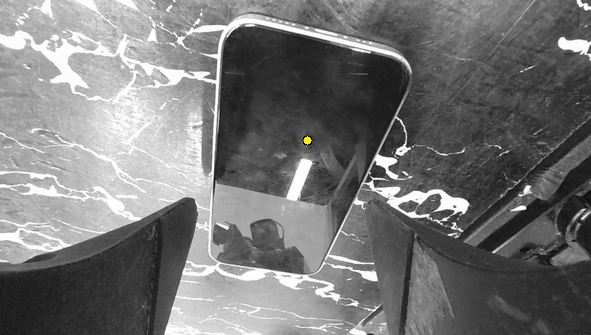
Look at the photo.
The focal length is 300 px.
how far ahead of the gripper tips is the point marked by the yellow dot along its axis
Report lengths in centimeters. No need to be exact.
approx. 1 cm
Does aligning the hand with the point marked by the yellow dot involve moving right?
yes
